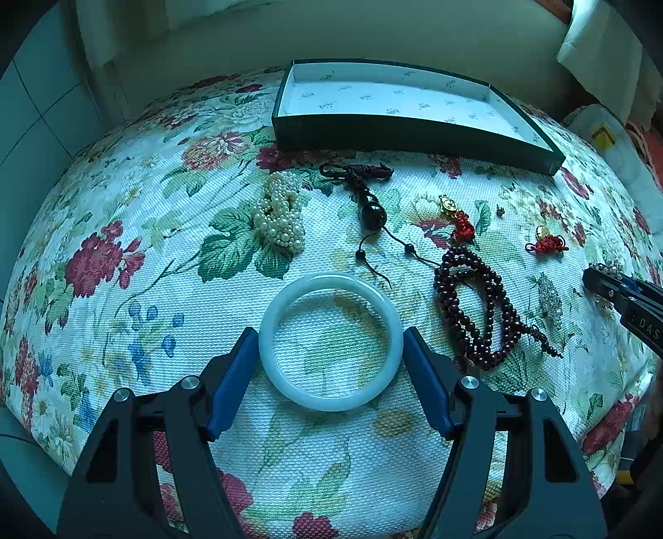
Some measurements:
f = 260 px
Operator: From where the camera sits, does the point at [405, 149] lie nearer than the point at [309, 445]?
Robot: no
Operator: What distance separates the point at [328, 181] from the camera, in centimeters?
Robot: 18.7 cm from the camera.
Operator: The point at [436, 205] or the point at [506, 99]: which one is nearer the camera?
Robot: That would be the point at [436, 205].
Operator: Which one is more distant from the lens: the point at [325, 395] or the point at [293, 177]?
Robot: The point at [293, 177] is the farther one.
